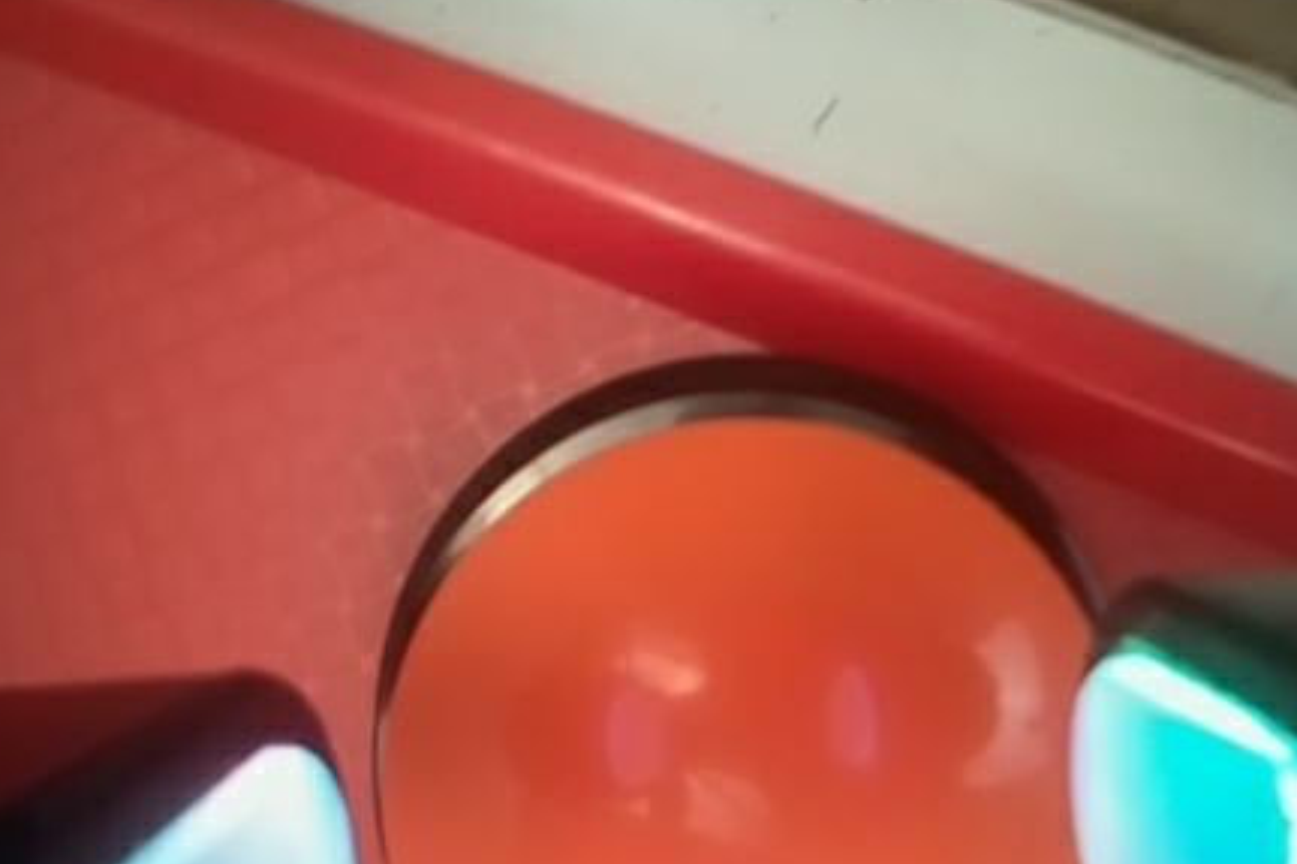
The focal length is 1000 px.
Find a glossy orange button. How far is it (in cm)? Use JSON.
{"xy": [726, 805], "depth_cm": 8.9}
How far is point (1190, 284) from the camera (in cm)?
13.6
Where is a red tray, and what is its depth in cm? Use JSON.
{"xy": [76, 395], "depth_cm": 13.5}
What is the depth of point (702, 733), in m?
0.09
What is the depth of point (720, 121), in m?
0.14
